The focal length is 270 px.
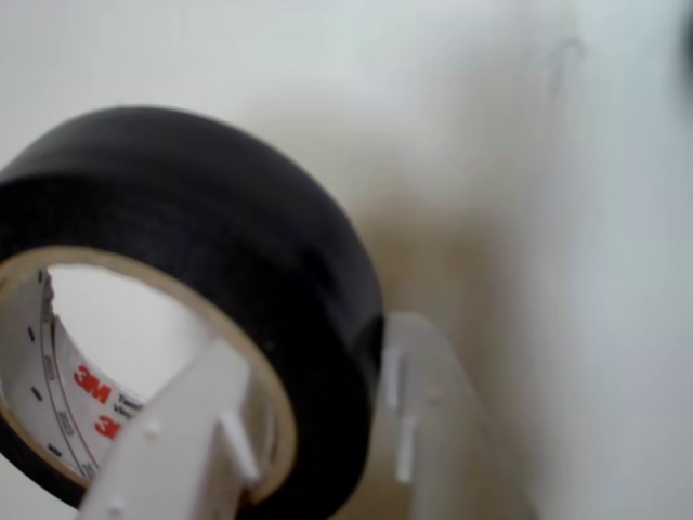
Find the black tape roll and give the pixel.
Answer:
(227,249)

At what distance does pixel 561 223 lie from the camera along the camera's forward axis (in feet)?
0.416
